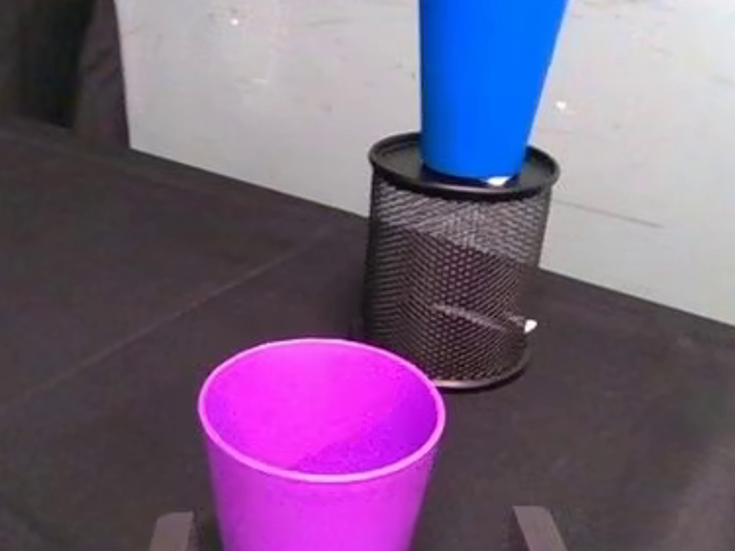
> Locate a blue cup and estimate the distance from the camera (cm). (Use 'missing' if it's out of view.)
[489, 59], 30.8 cm
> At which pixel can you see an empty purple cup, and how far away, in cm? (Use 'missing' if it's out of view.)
[322, 444], 23.7 cm
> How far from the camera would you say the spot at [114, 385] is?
34.0 cm
